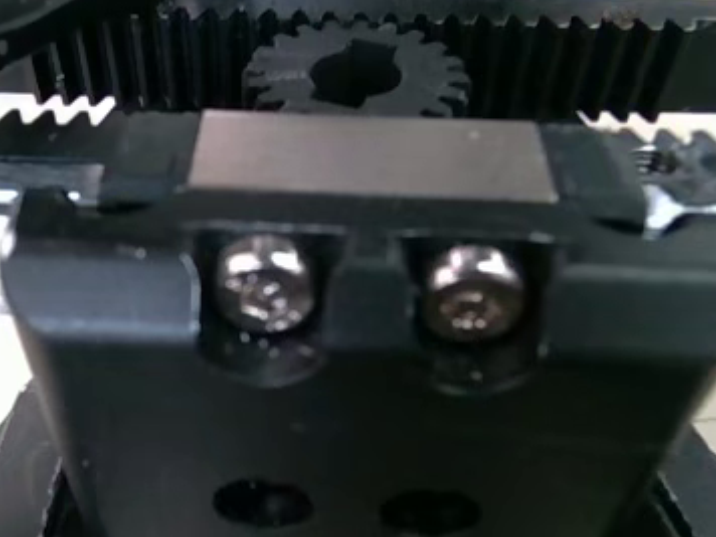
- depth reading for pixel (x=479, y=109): 0.076 metres.
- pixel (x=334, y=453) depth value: 0.052 metres.
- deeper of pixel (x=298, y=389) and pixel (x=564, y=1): Pixel (x=564, y=1).
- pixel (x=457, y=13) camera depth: 0.073 metres.
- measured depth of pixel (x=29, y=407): 0.070 metres.
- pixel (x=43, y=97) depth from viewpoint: 0.070 metres.
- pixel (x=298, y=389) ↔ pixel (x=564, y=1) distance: 0.044 metres.
